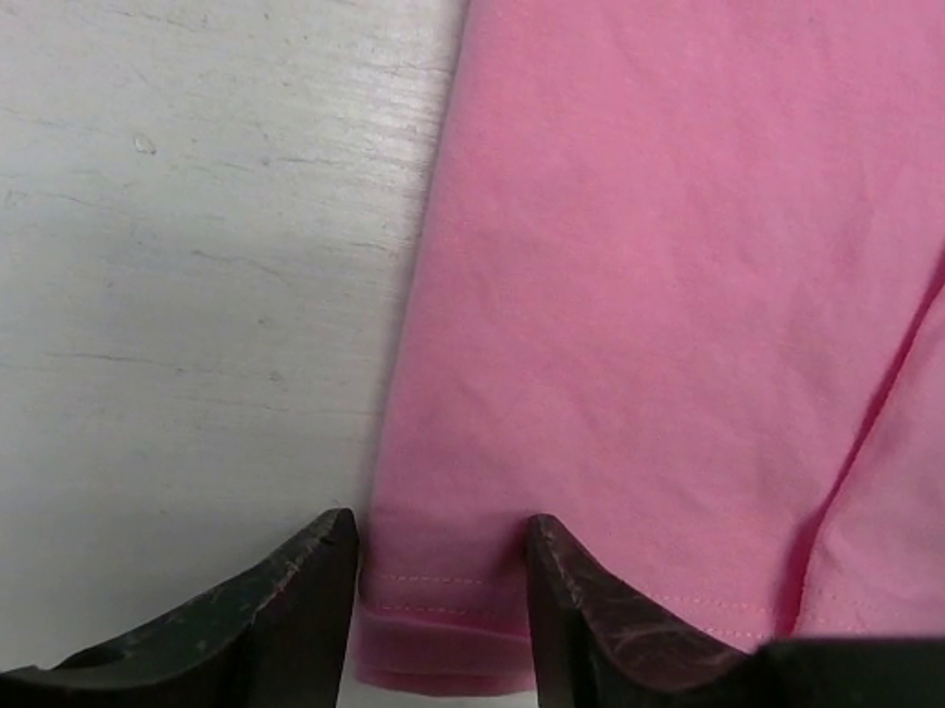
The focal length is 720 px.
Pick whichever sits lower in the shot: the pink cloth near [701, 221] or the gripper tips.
The gripper tips are lower in the shot.
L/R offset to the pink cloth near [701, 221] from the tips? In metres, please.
0.052 m to the right, approximately.
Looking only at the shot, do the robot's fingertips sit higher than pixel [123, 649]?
Yes.
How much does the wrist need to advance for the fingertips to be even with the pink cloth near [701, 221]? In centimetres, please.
Still 4.4 cm.
